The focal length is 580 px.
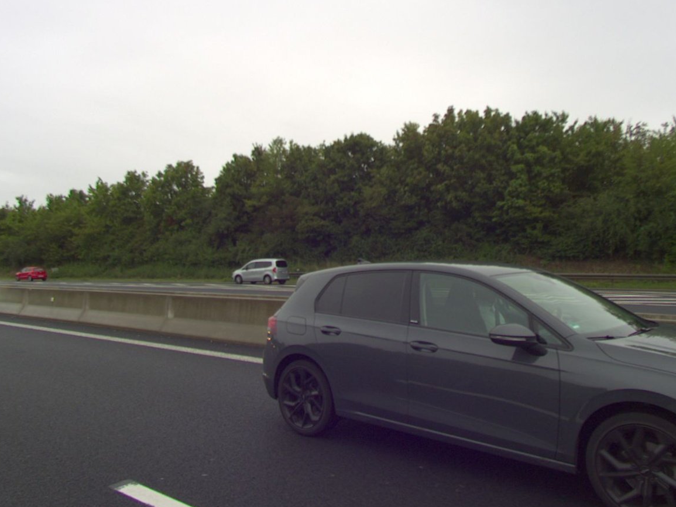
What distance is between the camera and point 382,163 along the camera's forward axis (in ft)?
168

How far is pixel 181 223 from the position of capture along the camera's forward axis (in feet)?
205

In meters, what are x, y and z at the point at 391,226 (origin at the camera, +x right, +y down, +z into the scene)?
(4.16, -2.04, 45.77)

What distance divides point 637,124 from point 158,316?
130 feet

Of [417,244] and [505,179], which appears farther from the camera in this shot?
[417,244]

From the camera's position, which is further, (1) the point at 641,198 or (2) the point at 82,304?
(1) the point at 641,198

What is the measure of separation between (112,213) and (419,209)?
3968 cm

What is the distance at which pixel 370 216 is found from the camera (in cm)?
4667

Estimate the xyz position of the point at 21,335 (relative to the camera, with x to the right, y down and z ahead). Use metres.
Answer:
(-6.85, 1.73, 12.47)

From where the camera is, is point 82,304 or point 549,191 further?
point 549,191

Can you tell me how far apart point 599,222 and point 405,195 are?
45.2ft

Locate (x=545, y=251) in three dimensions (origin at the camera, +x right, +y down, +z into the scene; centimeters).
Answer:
(1414, -14, 4010)

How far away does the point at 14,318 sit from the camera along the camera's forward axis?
1641cm

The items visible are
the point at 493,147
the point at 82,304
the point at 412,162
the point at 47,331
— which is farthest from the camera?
the point at 412,162

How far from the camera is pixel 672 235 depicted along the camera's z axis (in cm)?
3566

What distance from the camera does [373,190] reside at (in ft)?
151

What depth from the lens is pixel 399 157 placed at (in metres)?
47.8

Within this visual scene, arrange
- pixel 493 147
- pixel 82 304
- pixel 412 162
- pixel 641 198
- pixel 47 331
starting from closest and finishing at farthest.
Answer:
pixel 47 331 → pixel 82 304 → pixel 641 198 → pixel 493 147 → pixel 412 162

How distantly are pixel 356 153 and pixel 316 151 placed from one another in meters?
6.86

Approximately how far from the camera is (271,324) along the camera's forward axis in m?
5.12

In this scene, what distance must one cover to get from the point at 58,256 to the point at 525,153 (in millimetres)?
55351

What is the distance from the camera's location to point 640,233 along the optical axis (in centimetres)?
3647

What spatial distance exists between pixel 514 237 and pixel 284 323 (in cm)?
4014
